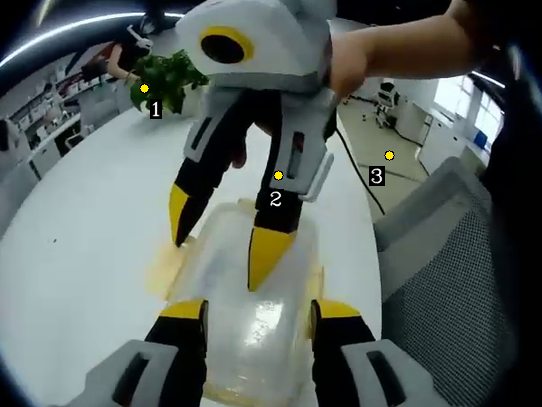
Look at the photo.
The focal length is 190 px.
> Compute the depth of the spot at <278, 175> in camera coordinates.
about 10.6 cm
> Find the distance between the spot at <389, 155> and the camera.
about 219.5 cm
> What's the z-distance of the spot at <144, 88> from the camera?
about 41.6 cm
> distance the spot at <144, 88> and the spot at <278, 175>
about 60.8 cm
